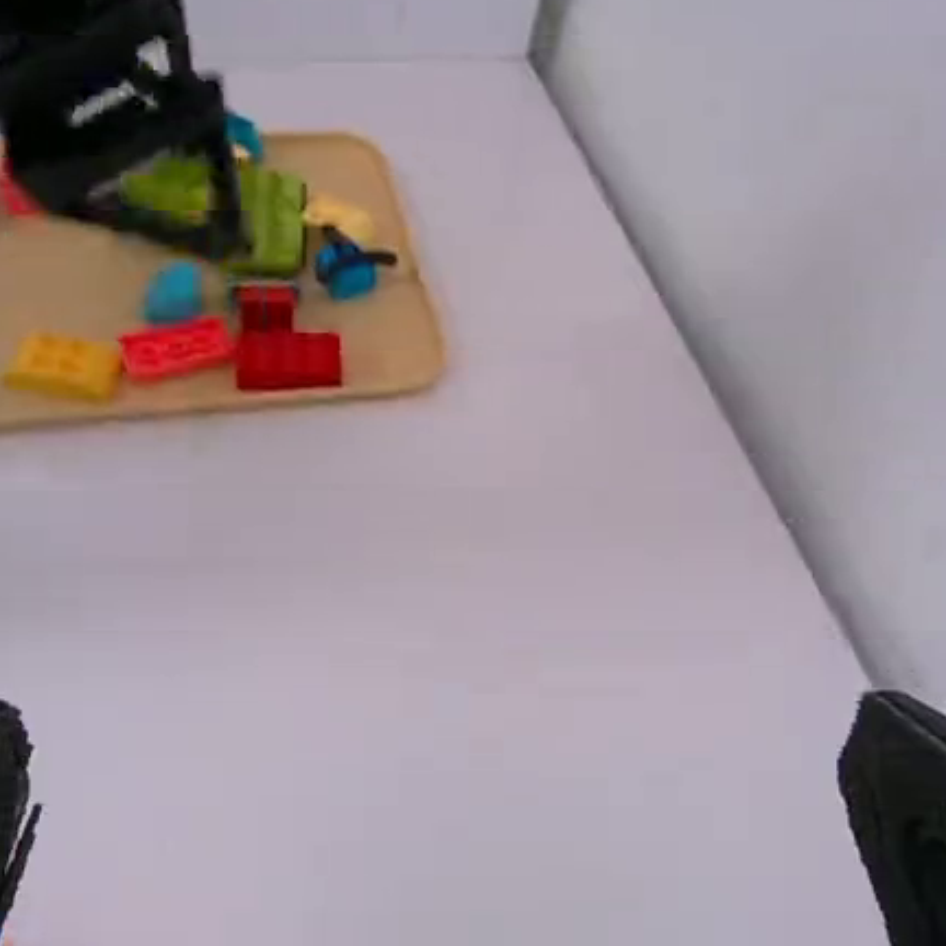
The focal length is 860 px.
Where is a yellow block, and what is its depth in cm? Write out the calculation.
Location: (66, 366)
Edges: (15, 358), (117, 375)
Apparent size = √((117 - 15)² + (375 - 358)²) = 103 px
True size ≈ 5.6 cm
Distance from the camera = focal length · true size / apparent size = 860 · 5.6 / 103 = 46.8 cm
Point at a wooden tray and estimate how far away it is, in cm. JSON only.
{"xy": [36, 272], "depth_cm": 55.7}
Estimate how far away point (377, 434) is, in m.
0.519
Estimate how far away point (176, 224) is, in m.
0.301
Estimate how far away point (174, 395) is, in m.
0.511
